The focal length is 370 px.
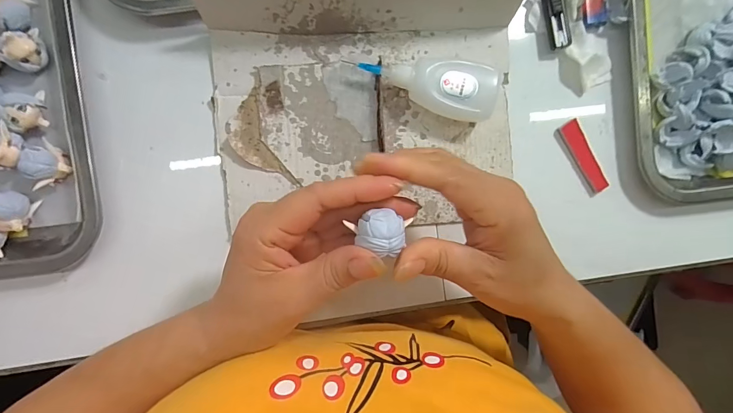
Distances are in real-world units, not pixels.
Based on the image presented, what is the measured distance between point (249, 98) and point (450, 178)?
17.9cm

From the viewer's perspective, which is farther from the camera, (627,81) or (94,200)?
(627,81)

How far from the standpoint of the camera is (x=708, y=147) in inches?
11.63

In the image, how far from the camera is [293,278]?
19.1 cm

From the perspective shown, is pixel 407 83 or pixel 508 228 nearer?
pixel 508 228

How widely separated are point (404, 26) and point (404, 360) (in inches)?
9.47

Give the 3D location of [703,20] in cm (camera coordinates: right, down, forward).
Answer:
(28.1, -15.6, 30.7)

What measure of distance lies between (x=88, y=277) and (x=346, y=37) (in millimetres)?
278

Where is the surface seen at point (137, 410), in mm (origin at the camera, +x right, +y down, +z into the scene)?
(-139, 124, 223)

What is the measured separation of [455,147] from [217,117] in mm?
192

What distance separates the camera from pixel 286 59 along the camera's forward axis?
28.9 cm

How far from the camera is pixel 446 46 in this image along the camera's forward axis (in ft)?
0.972

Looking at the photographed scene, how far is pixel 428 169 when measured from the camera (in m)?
0.190

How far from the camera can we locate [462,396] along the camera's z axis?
0.619ft

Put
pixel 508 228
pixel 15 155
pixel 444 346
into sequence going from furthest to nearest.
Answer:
pixel 15 155
pixel 444 346
pixel 508 228

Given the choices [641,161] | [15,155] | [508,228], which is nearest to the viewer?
[508,228]

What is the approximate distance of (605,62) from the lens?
30.6 centimetres

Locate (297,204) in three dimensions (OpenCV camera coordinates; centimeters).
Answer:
(-3.4, -0.1, 18.4)

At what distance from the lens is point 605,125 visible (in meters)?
0.311

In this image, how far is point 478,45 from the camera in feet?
0.978

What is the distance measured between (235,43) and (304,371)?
0.786 feet

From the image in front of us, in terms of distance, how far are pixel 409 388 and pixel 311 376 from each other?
5.2 centimetres

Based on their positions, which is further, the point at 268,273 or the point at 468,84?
the point at 468,84
